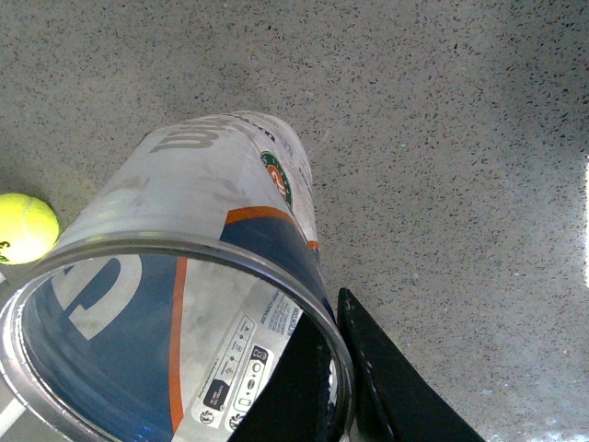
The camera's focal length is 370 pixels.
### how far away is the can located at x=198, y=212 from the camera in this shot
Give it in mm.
It's 73 millimeters away.

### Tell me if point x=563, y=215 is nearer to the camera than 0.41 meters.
yes

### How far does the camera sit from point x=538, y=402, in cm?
Point x=538, y=402 sits about 37.9 centimeters away.

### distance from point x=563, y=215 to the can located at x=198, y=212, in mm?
310 millimeters or so.

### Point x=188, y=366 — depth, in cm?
Maybe 12.4 centimeters.

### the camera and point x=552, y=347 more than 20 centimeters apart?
yes

